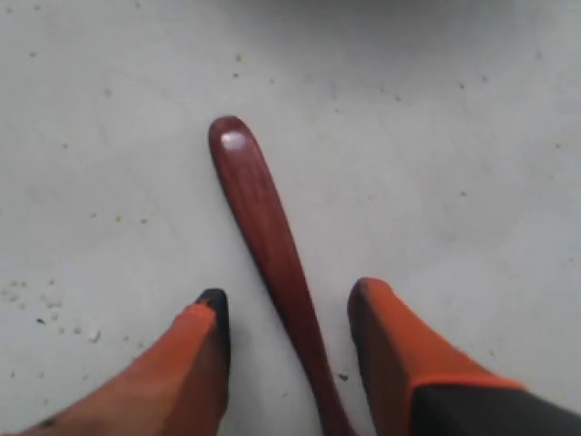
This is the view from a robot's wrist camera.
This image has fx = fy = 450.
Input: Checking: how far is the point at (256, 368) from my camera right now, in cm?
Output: 14.4
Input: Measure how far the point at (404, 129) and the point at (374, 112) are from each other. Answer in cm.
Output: 1.1
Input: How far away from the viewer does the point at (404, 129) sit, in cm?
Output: 14.2
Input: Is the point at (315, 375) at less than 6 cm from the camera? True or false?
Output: False.
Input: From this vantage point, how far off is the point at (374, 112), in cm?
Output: 14.0
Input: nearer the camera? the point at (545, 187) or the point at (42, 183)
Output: point at (42, 183)
